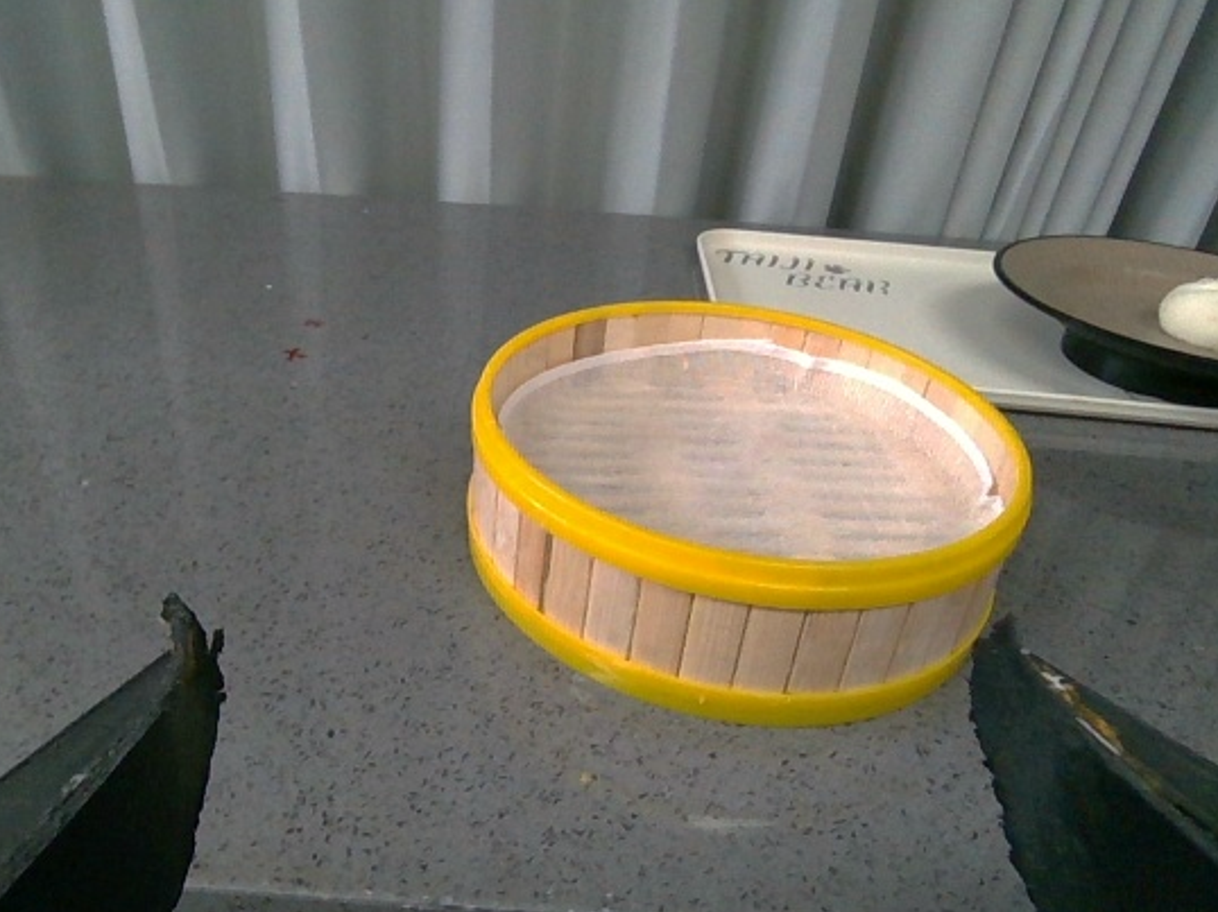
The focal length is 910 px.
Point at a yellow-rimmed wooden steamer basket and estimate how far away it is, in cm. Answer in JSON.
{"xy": [786, 634], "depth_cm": 28.1}
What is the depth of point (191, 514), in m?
0.388
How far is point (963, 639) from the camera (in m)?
0.317
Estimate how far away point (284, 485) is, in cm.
41.2
